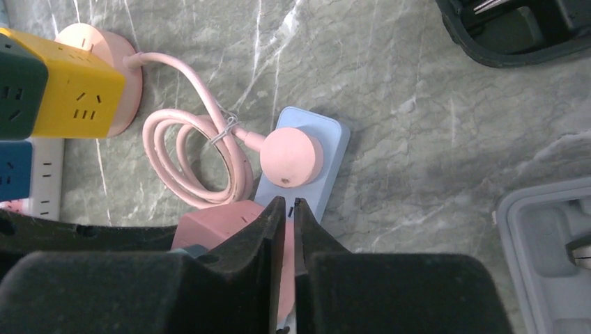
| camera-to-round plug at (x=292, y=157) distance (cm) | 17.6 |
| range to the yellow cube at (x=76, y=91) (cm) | 21.8 |
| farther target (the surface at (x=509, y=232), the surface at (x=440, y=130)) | surface at (x=440, y=130) |
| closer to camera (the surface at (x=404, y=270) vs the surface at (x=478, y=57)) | surface at (x=404, y=270) |
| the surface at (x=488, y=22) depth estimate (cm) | 16.5 |
